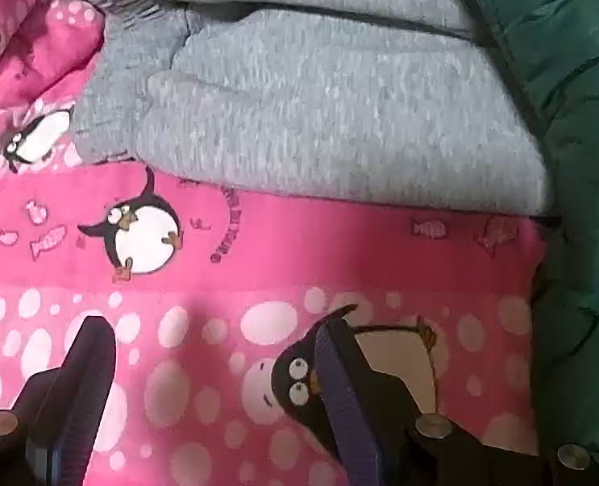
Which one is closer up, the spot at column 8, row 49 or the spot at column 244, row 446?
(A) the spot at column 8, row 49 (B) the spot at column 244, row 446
B

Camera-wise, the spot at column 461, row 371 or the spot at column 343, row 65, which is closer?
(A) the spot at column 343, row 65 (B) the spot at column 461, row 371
B

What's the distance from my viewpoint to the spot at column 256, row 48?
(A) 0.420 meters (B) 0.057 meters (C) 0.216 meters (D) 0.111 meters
C

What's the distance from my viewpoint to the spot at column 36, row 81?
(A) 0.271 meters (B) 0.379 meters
A

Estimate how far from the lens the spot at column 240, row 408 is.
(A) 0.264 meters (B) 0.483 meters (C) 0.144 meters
C

